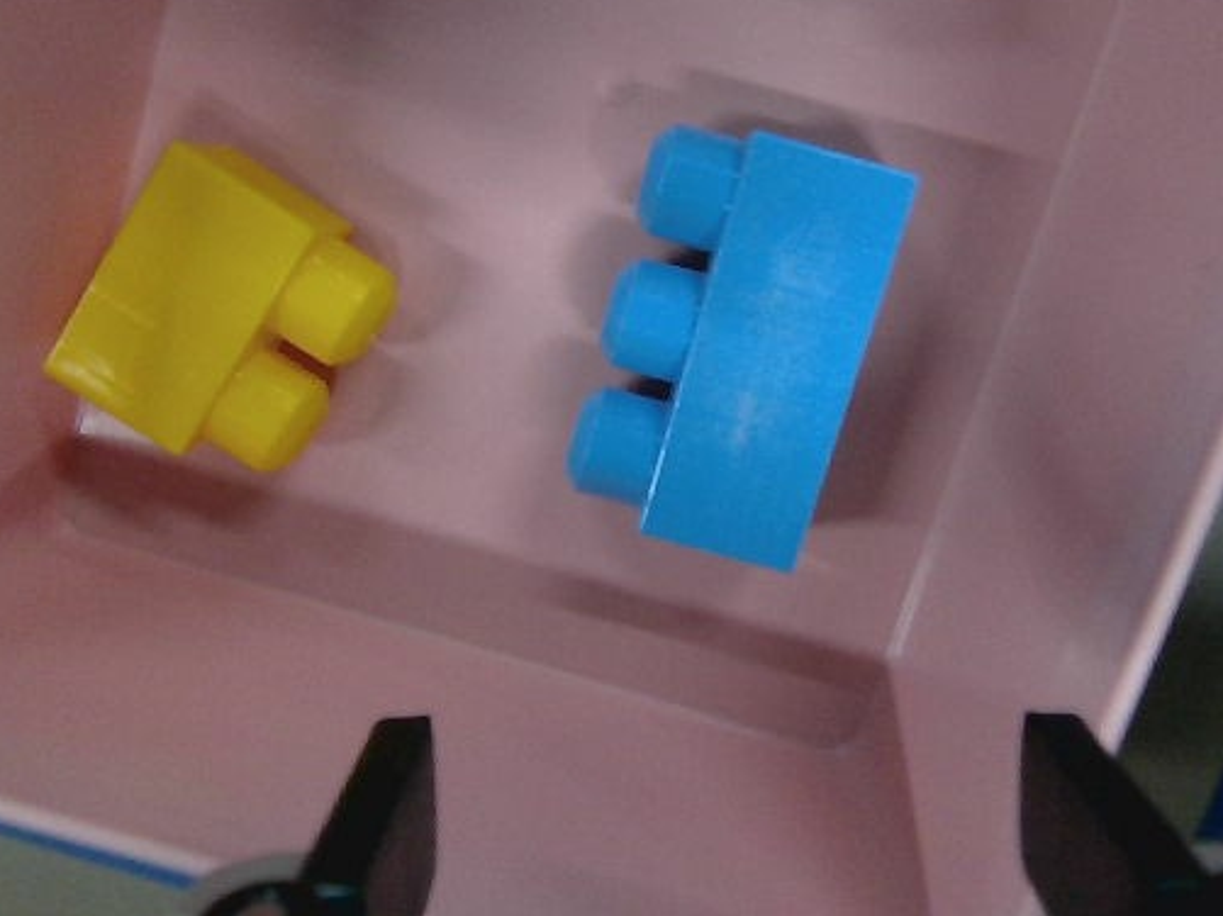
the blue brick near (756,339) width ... 5.8 cm
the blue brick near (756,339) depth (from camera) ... 25.2 cm
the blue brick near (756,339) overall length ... 9.4 cm
